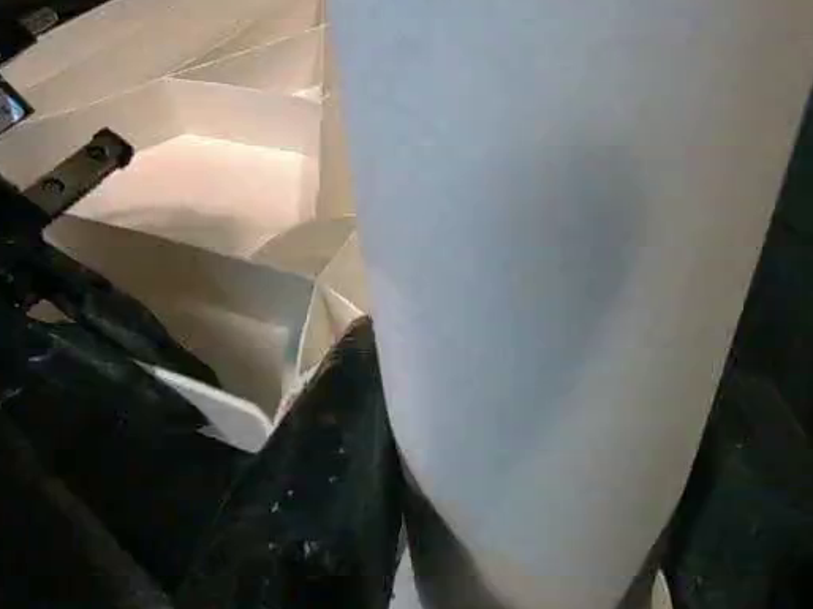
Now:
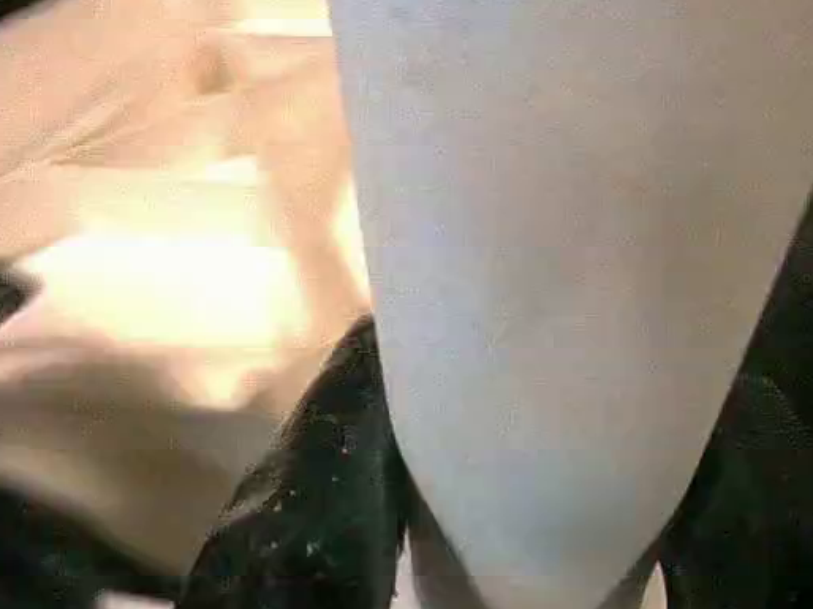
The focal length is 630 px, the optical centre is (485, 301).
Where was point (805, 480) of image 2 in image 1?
on the gripper
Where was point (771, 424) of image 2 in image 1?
on the gripper
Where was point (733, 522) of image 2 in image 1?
on the gripper
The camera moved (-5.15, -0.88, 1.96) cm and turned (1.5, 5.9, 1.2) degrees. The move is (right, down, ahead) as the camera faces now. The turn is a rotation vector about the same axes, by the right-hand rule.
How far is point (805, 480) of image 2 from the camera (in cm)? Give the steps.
Same point in image 1: it moves with the camera, so can't triangulate
Depth by eye ~ 6.7 cm
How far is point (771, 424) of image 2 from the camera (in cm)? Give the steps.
Same point in image 1: it moves with the camera, so can't triangulate
Depth by eye ~ 7.6 cm
